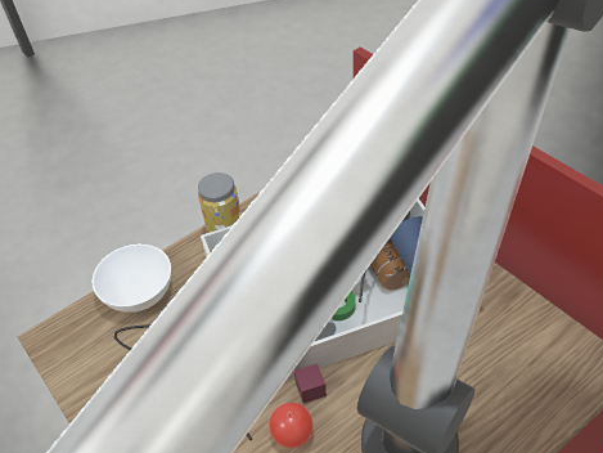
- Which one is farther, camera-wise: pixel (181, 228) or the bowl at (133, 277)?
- pixel (181, 228)
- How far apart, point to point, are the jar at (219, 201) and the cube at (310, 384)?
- 0.36 m
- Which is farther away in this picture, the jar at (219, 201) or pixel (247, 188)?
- pixel (247, 188)
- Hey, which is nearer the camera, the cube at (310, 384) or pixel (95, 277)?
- the cube at (310, 384)
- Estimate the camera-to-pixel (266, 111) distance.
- 2.88 m
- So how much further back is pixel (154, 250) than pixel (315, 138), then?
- 0.80 m
